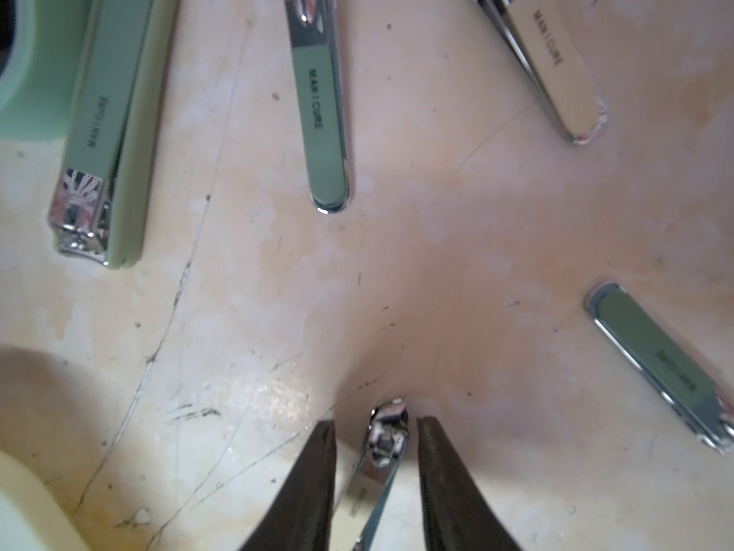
distance from camera to the small cream-faced clipper at [385, 439]: 4.0 inches
measured distance the surface at [251, 424] to the surface at [688, 316]: 5.8 inches
distance camera to the surface at [458, 264]: 3.9 inches
depth to the surface at [116, 424]: 4.4 inches
the surface at [688, 316] depth from viewpoint: 3.8 inches
